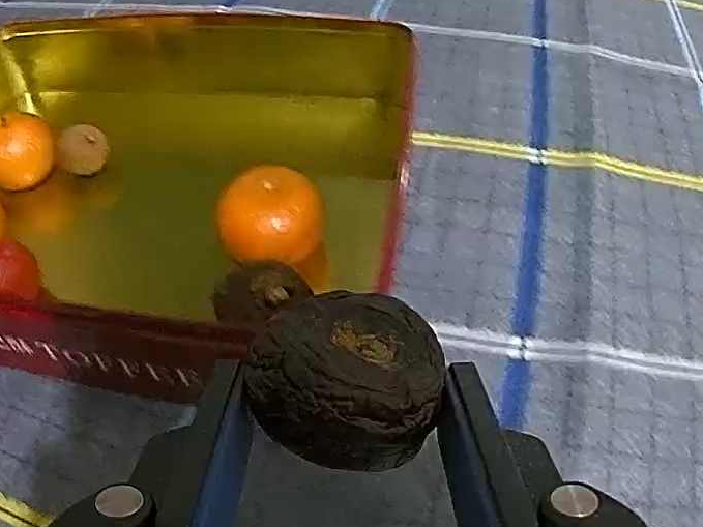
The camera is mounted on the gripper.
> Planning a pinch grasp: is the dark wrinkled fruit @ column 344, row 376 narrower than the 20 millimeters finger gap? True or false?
false
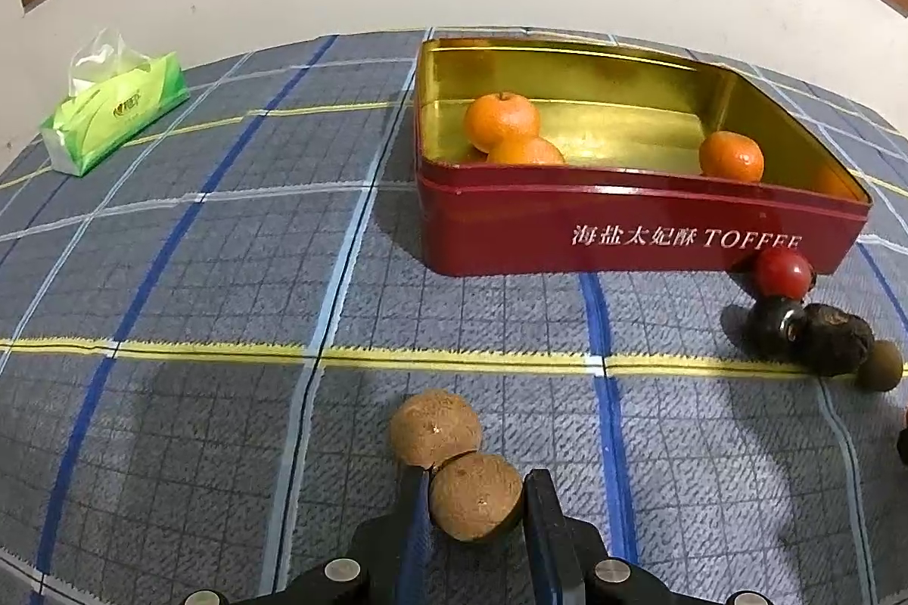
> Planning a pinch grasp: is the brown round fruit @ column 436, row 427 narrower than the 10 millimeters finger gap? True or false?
false
